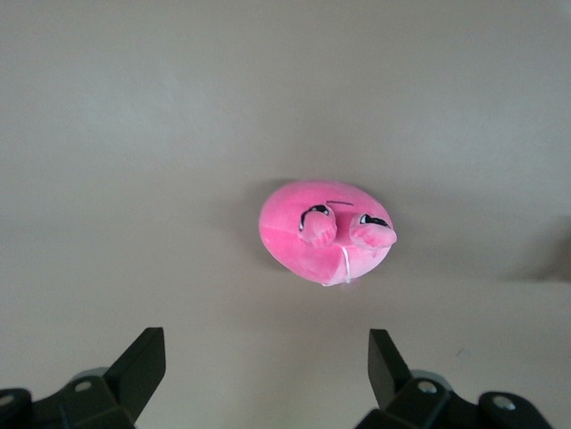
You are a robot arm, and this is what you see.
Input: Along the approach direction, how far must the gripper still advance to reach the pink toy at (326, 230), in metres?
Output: Something like 0.23 metres.
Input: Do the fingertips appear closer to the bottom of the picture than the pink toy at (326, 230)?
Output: Yes.
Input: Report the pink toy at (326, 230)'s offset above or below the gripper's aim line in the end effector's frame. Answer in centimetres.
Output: It's 3 centimetres up in the gripper's frame.
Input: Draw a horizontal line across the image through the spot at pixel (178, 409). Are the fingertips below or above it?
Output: The fingertips appear above the spot at pixel (178, 409) in the image.
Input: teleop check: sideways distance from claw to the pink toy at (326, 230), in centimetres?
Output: My estimate is 5 centimetres right.
